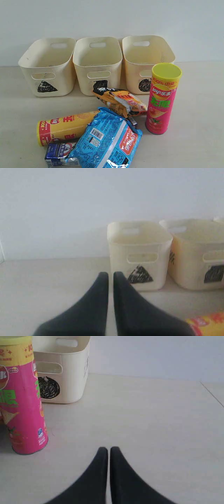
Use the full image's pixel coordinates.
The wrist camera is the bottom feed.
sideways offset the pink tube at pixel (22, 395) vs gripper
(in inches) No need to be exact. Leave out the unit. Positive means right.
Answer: -5
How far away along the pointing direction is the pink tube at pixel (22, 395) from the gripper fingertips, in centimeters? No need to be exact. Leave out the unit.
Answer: 15
